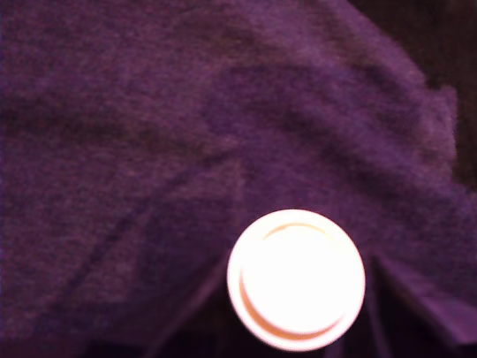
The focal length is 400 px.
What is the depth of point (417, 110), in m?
0.176
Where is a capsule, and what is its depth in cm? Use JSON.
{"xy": [296, 279], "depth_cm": 10.1}
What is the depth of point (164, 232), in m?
0.142
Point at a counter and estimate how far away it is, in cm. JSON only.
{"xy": [177, 89], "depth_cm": 16.4}
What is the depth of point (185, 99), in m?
0.163
